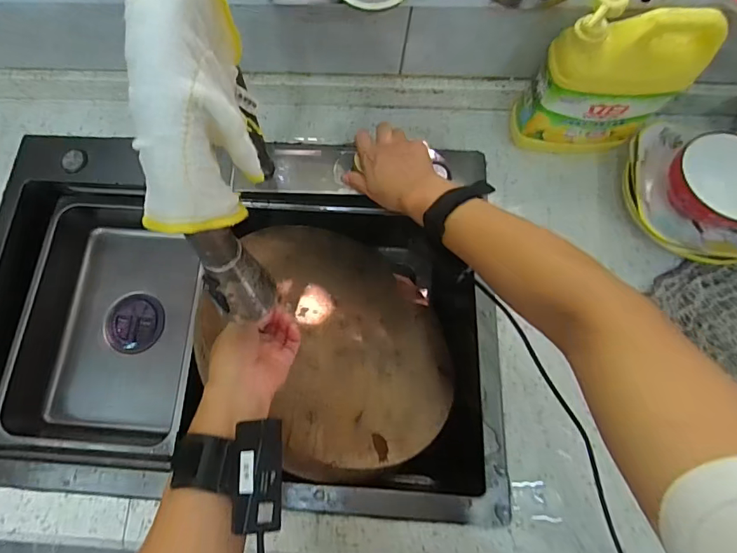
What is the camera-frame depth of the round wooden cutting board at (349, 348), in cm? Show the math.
Opposite edges: (193, 355), (450, 355)
Actual size across the view ≈ 35.8 cm
Size in the image = 450 − 193 = 257 px
Focal length ≈ 460 px
Depth = focal length × actual size / size in the image = 460 × 35.8 / 257 = 64.1 cm
